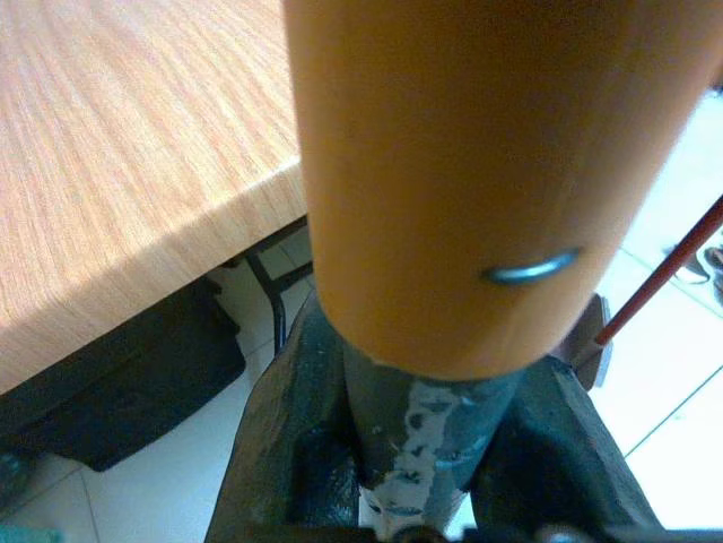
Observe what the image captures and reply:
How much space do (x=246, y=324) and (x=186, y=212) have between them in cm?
77.5

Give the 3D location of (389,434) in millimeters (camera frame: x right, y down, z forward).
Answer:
(3, 22, 62)

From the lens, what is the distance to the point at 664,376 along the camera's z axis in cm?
76.7

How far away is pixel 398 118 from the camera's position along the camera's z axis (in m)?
0.045

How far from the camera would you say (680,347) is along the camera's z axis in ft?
2.581

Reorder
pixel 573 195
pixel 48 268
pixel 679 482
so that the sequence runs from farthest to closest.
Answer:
pixel 679 482, pixel 48 268, pixel 573 195

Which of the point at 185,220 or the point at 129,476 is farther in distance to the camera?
the point at 129,476

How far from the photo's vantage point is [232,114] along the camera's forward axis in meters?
0.160

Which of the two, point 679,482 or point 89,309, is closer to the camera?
point 89,309

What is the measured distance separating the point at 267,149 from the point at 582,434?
12.5 cm

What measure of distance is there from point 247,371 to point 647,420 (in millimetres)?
685

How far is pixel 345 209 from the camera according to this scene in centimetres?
5.4

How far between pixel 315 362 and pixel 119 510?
3.032ft

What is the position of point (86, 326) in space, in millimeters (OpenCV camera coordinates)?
(-91, 18, 149)

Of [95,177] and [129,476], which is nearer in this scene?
[95,177]

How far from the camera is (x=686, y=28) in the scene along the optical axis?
41mm

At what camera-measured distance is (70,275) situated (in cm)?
13.9

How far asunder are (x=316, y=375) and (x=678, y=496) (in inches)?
32.79

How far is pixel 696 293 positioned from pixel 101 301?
0.967m

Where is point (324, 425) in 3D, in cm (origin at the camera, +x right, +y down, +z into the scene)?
(-0.5, 2.1, 6.1)

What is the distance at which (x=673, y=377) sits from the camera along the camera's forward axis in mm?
764

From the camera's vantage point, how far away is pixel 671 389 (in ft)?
2.480

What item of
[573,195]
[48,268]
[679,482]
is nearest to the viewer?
[573,195]
